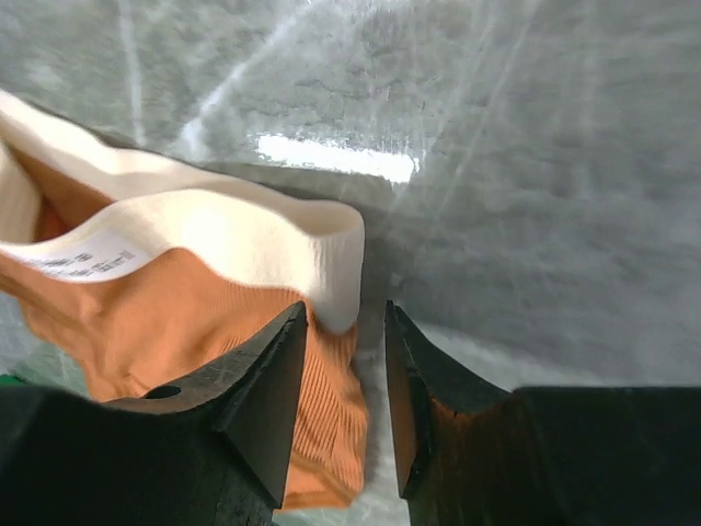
How much deeper does the underwear near 163,307 sit in the image than the surface at 67,53 in centimeters?
Roughly 5.3 cm.

What's the additional depth of the surface at 334,379 compared with the surface at 600,48 in centimeters?
Roughly 8.9 cm.

Which is closer to where the photo was taken from, the surface at 674,45 or the surface at 348,449?
The surface at 674,45.

What's the distance from my viewpoint to the surface at 498,135 in centimeters?
Roughly 10.9 cm.

